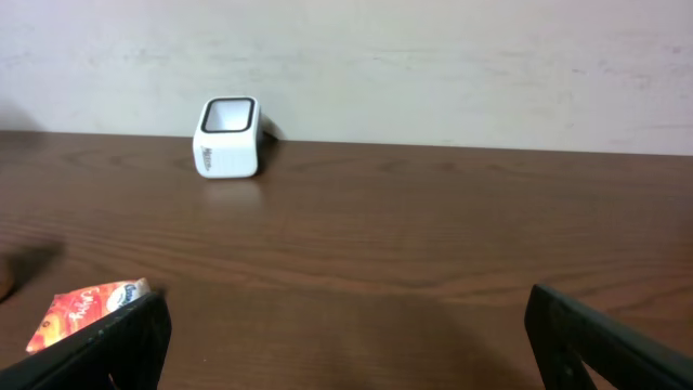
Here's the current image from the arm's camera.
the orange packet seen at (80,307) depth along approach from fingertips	14 centimeters
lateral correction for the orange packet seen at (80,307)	left
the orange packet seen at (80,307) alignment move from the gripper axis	21 centimeters to the left and 12 centimeters down
